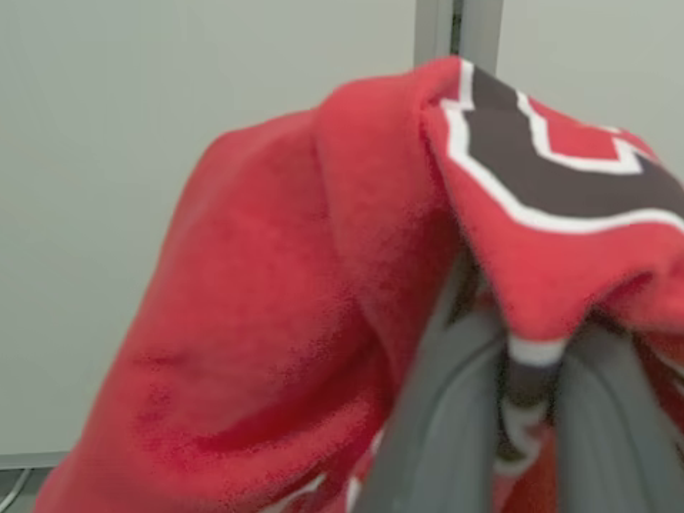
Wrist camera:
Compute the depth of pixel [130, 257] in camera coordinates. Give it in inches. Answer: 27.8 in
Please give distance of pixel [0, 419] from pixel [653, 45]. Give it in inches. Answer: 28.8 in
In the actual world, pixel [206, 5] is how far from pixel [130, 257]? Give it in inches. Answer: 9.7 in
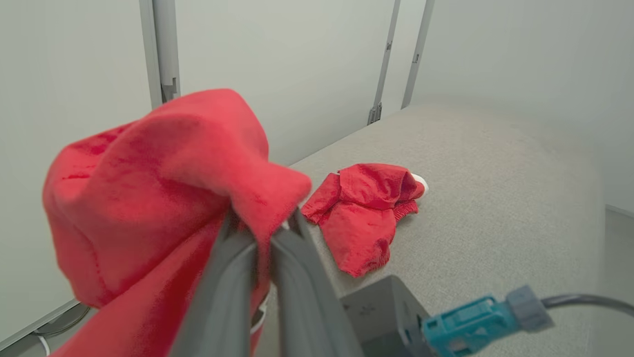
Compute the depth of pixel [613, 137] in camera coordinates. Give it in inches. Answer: 44.4 in
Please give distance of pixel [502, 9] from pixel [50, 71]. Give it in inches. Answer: 51.2 in
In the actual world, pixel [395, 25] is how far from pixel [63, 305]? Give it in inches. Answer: 57.0 in
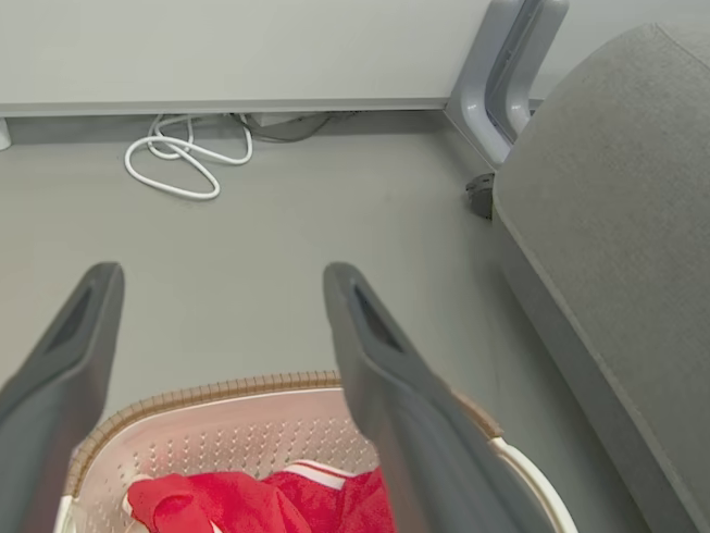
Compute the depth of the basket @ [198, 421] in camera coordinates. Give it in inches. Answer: 14.3 in
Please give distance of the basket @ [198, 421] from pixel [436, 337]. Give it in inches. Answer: 13.1 in
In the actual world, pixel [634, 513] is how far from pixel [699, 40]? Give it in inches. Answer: 16.4 in
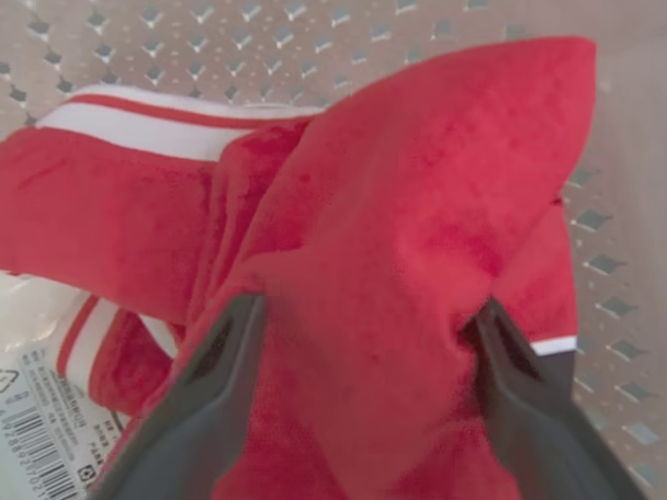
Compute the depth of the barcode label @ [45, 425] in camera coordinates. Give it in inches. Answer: 7.5 in
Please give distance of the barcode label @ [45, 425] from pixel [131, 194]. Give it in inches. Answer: 3.9 in
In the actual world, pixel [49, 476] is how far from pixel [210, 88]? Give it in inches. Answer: 5.6 in
